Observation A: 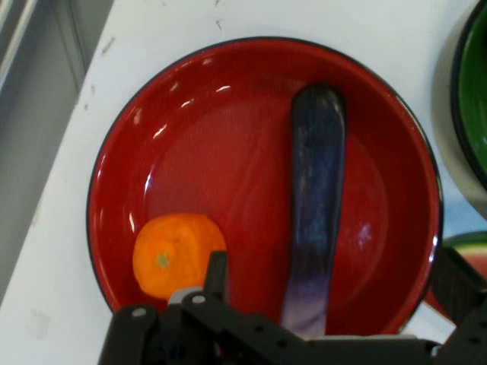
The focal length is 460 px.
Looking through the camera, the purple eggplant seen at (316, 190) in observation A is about 304 mm away.
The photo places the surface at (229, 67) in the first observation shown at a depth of 354 mm.
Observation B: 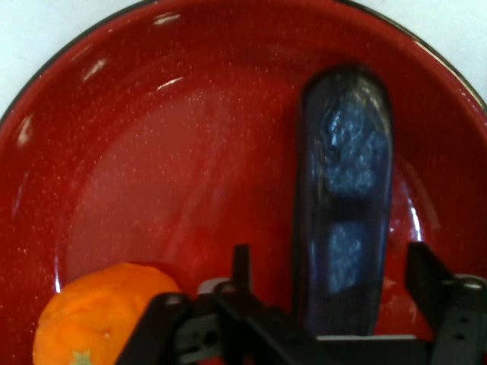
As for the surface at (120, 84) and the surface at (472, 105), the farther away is the surface at (120, 84).
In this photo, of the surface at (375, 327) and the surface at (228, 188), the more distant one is the surface at (228, 188).
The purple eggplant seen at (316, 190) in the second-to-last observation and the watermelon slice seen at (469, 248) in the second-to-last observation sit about 99 mm from each other.
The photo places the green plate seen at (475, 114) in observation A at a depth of 315 mm.
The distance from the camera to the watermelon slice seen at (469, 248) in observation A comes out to 284 mm.
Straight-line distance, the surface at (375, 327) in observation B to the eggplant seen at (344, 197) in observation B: 54 mm.
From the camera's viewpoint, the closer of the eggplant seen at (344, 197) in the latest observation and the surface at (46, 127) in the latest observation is the eggplant seen at (344, 197) in the latest observation.
